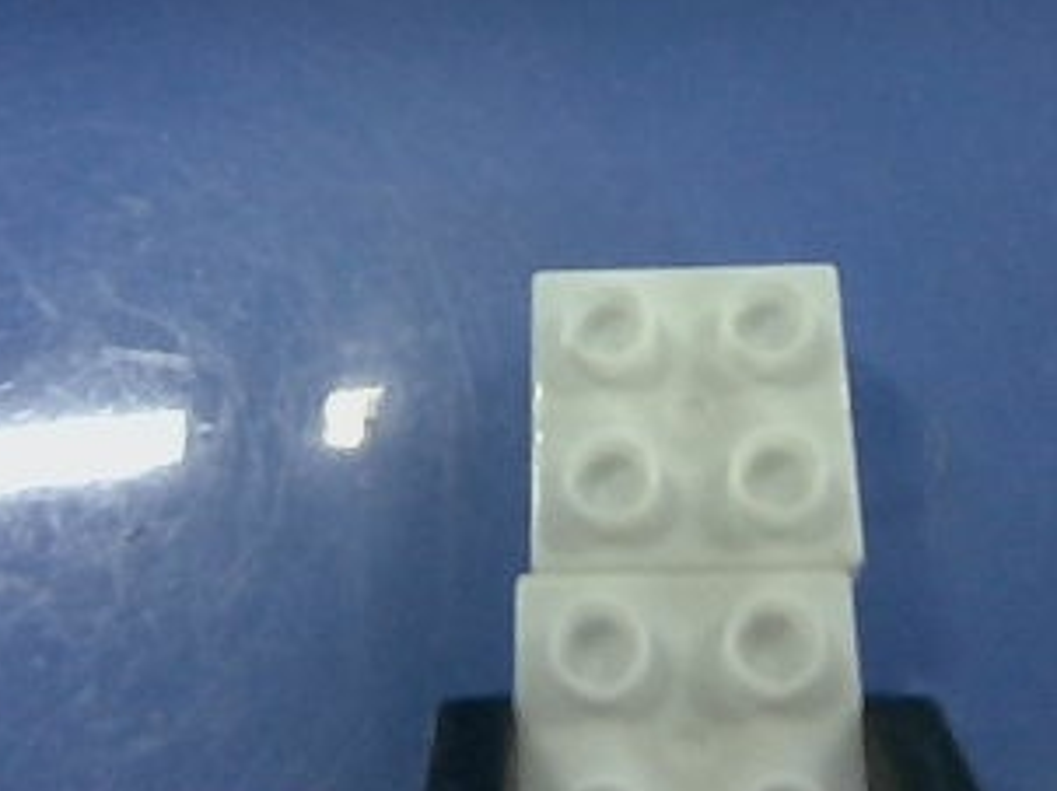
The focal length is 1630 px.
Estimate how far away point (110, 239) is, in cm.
19.8
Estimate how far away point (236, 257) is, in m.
0.196
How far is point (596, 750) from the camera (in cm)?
14.8
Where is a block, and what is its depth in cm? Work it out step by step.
Pixel: (694, 432)
Endpoints: (533, 420), (848, 420)
Size in pixels = 848 − 533 = 315 px
True size ≈ 3.1 cm
Depth = focal length × true size / size in pixels = 1630 × 3.1 / 315 = 16.0 cm
